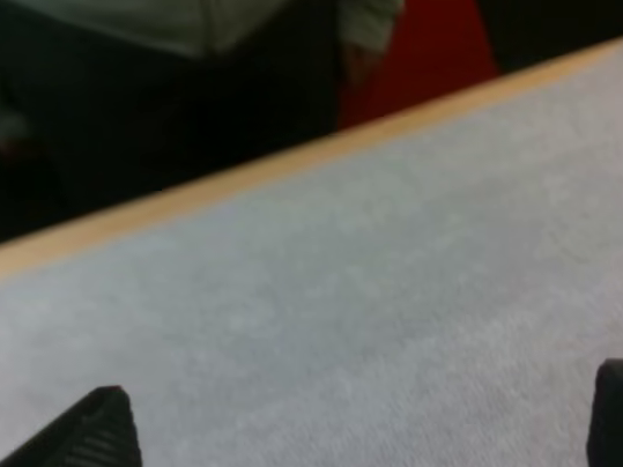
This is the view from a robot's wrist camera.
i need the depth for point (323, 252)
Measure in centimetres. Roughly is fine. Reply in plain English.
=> 63 cm from the camera.
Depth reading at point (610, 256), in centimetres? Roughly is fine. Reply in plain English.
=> Somewhere near 59 cm.
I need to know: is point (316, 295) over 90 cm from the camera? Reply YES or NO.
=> NO.
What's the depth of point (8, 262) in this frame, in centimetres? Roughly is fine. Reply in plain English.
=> About 66 cm from the camera.
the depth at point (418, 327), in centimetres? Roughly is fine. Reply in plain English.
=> Around 55 cm.
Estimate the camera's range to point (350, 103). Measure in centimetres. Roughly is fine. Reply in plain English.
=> Depth: 101 cm.
